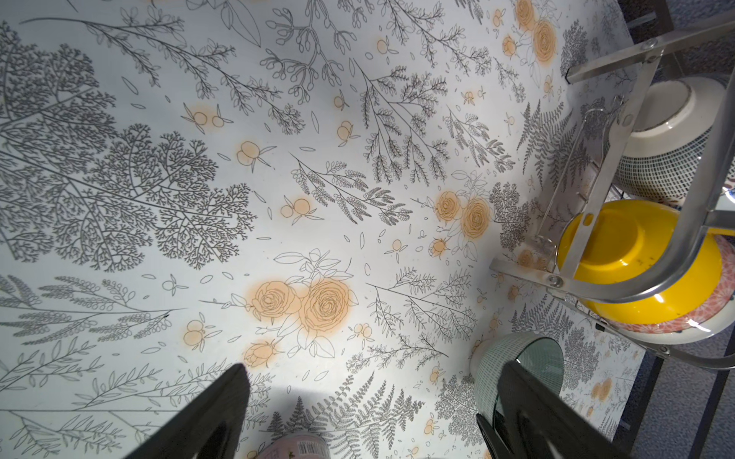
In this image, how far are the gripper's fingertips from the yellow bowl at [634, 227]?
Answer:
It measures 0.252m.
